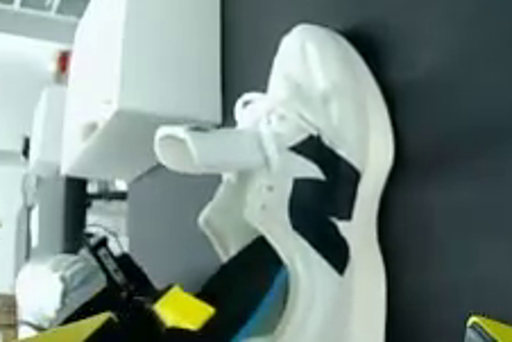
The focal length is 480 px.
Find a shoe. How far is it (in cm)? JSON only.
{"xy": [304, 164], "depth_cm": 34.5}
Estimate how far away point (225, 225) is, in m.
0.358
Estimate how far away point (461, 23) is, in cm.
33.0
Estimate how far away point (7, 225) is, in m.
3.874
